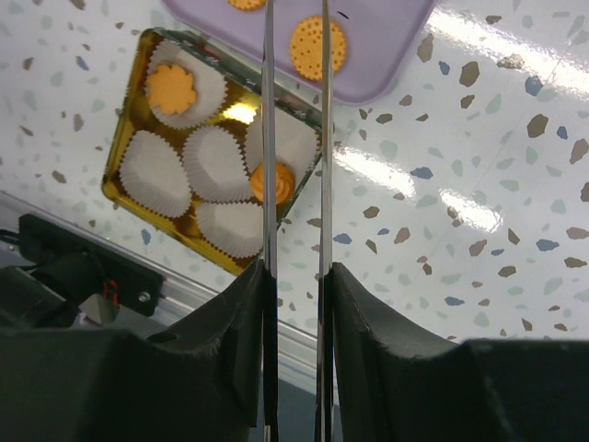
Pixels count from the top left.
1. Could you check if the point at <57, 176> is closer to the camera than 0.24 meters? Yes or no?
No
2. How far off is the point at <218, 183> from whoever took this picture? [metres]
It's roughly 0.349 meters from the lens.
3. Estimate the distance that separates the point at <487, 111> and the point at <218, 183>. [metres]
I get 0.246 meters.
4. which of the point at <201, 408> and the point at <465, 115> does the camera see from farther away
The more distant is the point at <465, 115>.
